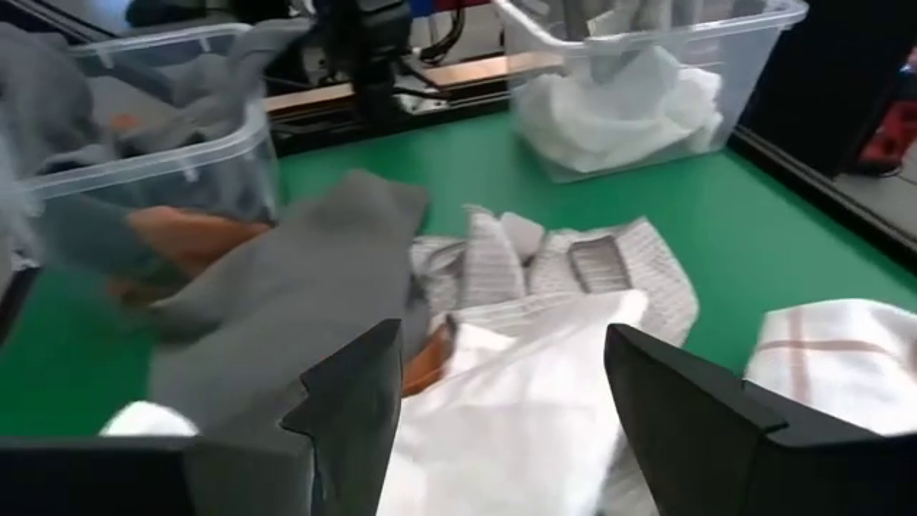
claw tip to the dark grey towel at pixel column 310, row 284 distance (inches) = 9
